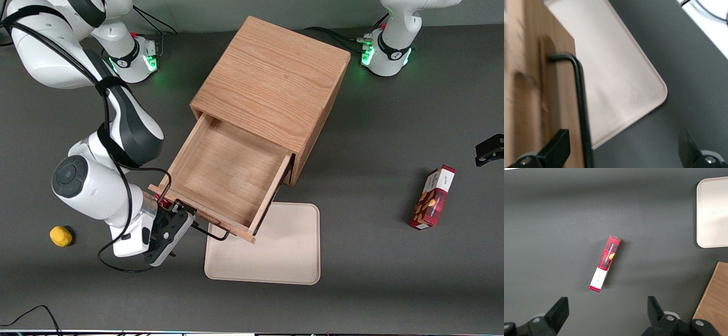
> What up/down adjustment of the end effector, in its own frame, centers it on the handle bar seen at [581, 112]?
up by 0.9cm
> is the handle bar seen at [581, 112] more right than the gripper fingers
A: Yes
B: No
B: No
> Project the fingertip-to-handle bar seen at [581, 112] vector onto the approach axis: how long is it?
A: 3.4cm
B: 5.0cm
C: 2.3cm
C: 2.3cm
